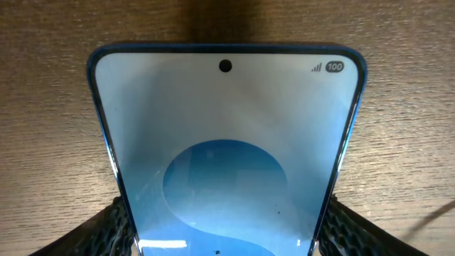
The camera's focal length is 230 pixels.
I'm trying to aim at the phone @ [228, 116] — tell me the sideways and up/down shift. Reply in plain English.
0.0 inches to the right and 1.8 inches up.
